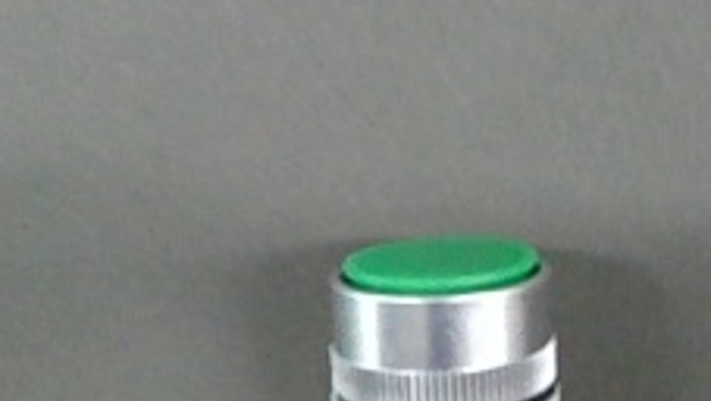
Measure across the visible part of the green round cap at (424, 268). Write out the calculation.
Physical span ≈ 2.5 cm
Edge pixels: (342, 276), (539, 258)
Apparent span = √((539 - 342)² + (276 - 258)²) = 198 px
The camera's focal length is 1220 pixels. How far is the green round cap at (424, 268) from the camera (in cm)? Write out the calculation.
Depth = focal length × physical span / apparent span = 1220 × 2.5 / 198 = 15.4 cm
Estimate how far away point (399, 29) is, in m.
0.172
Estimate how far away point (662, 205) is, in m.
0.176
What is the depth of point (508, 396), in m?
0.145
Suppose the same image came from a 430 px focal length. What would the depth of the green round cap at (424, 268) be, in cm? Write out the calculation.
Depth = focal length × physical span / apparent span = 430 × 2.5 / 198 = 5.4 cm
